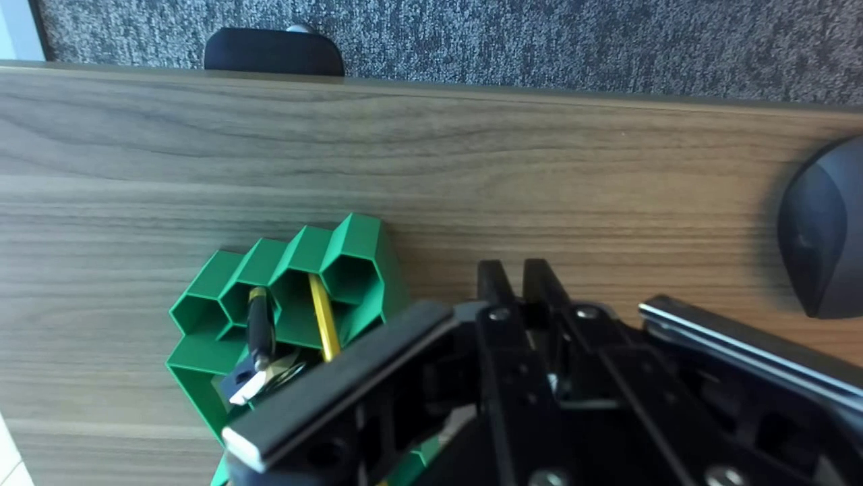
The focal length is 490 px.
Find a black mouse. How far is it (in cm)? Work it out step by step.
Position in the image: (826, 229)
Endpoints: (820, 152), (820, 318)
Span in the image = 318 − 152 = 166 px
Actual span ≈ 8.3 cm
Distance = focal length × actual span / span in the image = 490 × 8.3 / 166 = 24.5 cm
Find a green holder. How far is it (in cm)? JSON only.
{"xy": [360, 236], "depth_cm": 22.8}
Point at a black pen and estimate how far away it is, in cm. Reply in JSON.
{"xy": [261, 327], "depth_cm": 19.6}
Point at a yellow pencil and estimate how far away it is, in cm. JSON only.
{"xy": [325, 318], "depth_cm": 21.4}
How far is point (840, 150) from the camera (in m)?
0.22
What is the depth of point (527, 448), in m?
0.07
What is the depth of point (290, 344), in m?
0.22
